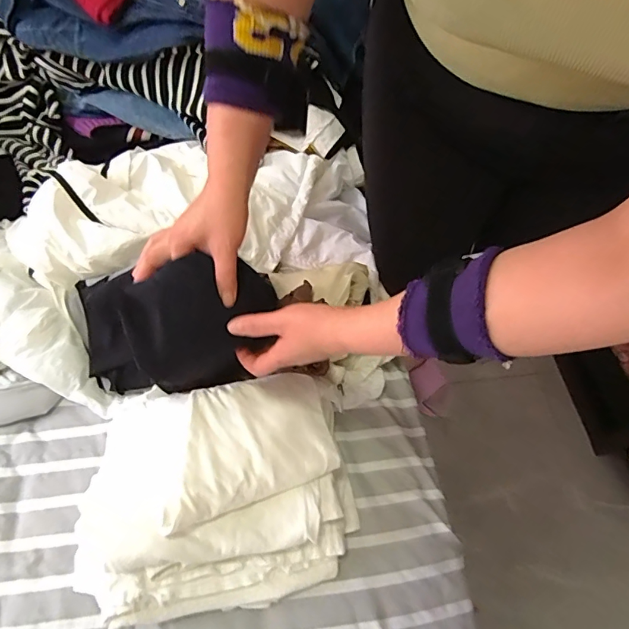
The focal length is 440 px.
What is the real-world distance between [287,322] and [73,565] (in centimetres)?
38.7

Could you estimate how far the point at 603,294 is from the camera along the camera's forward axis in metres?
0.251

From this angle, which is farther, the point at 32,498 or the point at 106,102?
the point at 106,102

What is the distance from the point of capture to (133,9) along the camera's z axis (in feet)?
2.126

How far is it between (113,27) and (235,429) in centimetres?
63.4

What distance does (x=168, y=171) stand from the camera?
677mm

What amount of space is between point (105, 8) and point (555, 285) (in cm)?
71.7

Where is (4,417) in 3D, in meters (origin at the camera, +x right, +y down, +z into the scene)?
(-0.409, 0.137, 0.582)

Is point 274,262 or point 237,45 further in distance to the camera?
point 274,262

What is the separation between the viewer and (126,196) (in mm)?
659

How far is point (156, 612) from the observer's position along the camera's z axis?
452mm

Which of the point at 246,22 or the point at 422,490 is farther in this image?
the point at 422,490

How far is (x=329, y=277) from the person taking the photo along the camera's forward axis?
1.946ft

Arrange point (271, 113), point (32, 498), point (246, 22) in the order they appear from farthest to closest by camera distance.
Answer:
point (32, 498) > point (271, 113) > point (246, 22)

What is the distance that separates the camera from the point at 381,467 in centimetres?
59.6

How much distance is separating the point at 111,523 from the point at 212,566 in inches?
4.68

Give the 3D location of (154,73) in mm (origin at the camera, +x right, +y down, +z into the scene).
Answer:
(-251, -376, 699)

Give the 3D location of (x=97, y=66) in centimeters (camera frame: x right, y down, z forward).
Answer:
(-35.4, -40.3, 72.9)

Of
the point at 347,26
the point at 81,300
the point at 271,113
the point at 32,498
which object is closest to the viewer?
the point at 271,113

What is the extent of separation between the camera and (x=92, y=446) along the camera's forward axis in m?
0.585

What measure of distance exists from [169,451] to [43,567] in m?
0.209

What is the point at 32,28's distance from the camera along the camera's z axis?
69.3 centimetres

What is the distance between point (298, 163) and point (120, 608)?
0.619 m
